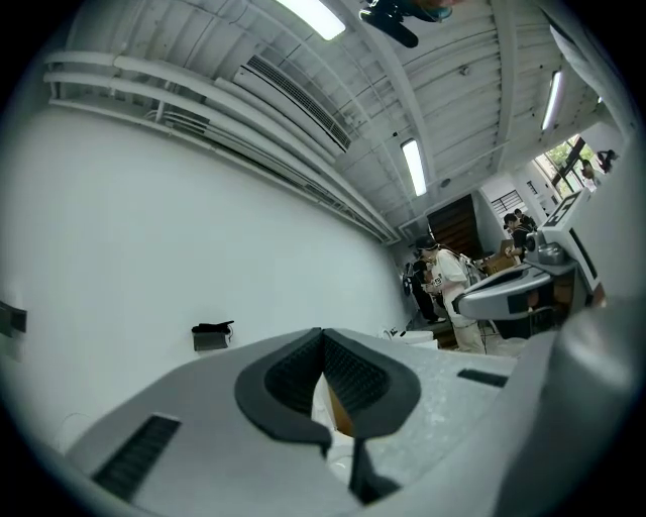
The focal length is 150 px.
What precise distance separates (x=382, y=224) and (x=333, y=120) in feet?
7.286

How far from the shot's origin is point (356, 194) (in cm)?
200.8

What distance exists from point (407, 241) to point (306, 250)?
13.181 ft

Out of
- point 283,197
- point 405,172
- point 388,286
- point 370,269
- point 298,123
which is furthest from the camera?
point 388,286

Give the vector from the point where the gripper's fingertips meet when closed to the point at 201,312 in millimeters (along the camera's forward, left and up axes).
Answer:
(554, 646, -257)

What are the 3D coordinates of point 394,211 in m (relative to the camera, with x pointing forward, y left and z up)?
(3.070, -1.607, 0.945)

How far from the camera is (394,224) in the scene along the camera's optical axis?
135.11 inches

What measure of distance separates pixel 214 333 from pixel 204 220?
728 mm

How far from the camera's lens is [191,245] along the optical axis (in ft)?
2.477

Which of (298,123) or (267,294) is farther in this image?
(298,123)

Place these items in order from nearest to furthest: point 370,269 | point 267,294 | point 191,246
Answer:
point 191,246
point 267,294
point 370,269

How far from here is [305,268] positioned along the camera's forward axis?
1422 mm

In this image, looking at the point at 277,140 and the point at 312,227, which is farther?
the point at 312,227

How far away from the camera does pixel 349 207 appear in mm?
2313

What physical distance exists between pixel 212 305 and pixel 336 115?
6.699ft

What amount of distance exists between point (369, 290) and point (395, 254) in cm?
273.6

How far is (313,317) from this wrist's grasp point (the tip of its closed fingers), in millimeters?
1213

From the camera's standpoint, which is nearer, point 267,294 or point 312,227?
point 267,294

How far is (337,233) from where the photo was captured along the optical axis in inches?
87.76

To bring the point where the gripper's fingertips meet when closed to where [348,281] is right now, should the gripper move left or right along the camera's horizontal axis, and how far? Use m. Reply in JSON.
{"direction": "right", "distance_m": 0.349}

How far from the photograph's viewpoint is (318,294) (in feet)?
4.563

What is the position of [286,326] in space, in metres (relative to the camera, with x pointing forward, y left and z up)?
(1.007, 0.244, -0.512)

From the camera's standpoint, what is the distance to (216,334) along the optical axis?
60.7cm

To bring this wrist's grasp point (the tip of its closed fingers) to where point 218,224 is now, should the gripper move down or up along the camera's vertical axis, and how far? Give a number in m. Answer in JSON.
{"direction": "up", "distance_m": 0.265}

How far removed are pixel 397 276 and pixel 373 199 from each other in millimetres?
2228

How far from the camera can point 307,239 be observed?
1634 mm

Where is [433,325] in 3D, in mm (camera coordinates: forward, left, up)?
(2465, -2254, -1419)
